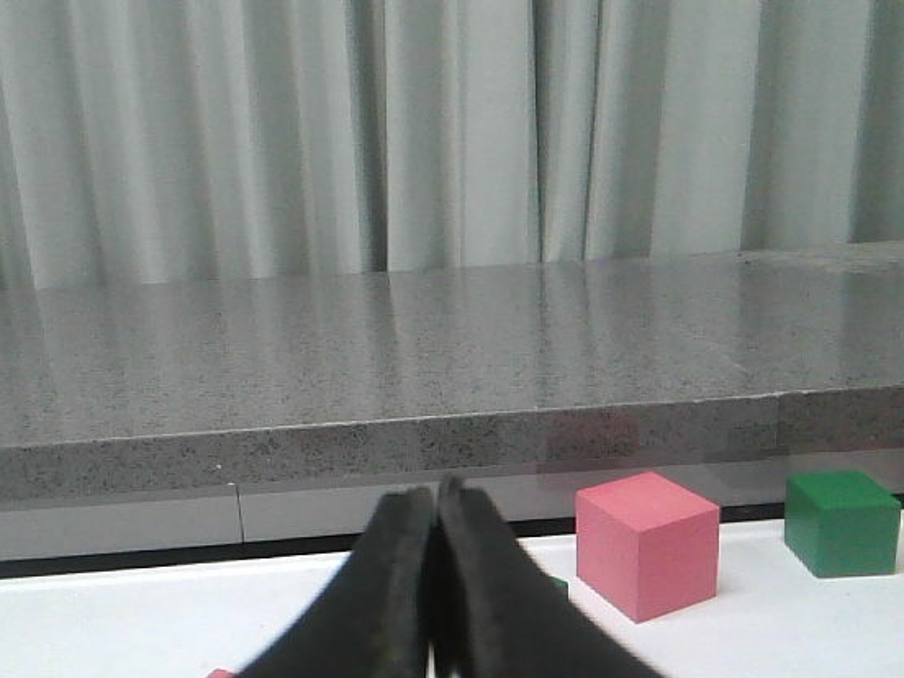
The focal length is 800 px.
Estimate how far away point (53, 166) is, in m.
1.104
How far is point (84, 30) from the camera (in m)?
1.067
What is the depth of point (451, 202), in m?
1.156
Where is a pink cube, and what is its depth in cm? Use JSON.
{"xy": [647, 544], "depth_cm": 45.9}
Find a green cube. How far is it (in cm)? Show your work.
Location: (840, 523)
Endpoints: (843, 470), (843, 577)
Apparent size = 577 - 470 = 107 px
Physical size ~ 6.8 cm
Depth = focal length * physical size / apparent size = 800 * 6.8 / 107 = 50.8 cm
